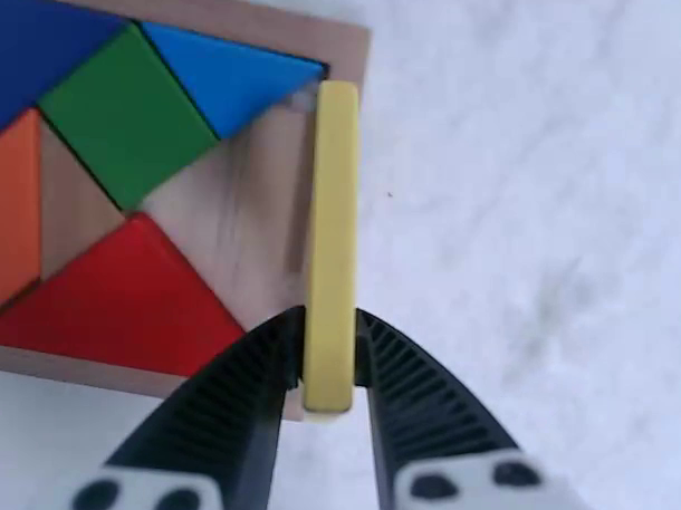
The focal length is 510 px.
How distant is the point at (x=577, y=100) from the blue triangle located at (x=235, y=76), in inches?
~4.0in
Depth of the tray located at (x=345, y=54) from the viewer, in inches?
~5.7in
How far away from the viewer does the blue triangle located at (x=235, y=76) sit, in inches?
~5.7in
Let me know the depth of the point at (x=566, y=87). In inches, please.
~6.0in
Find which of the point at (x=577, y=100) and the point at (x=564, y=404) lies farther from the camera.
the point at (x=564, y=404)
